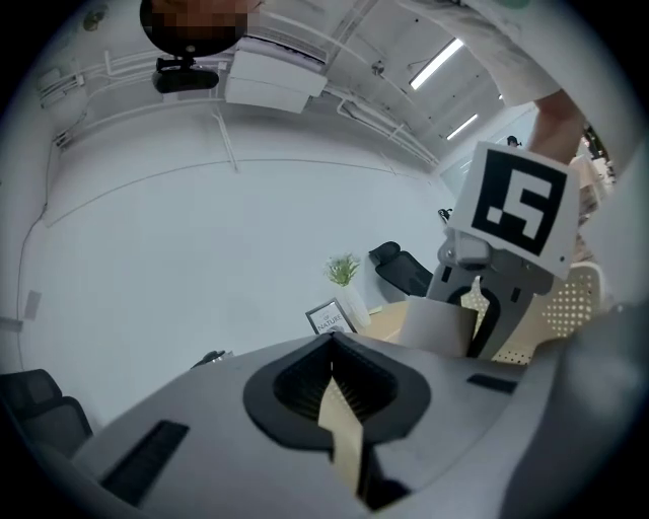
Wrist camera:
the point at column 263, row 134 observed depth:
4.0 ft
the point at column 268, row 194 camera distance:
3.4 ft
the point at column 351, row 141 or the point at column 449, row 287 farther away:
The point at column 351, row 141
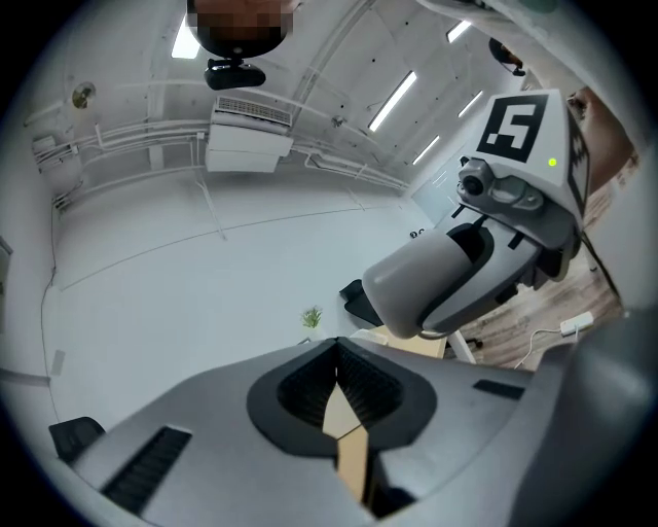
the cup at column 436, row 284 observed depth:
0.4 ft
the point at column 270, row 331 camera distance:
3.7 ft
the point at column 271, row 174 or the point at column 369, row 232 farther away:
The point at column 369, row 232
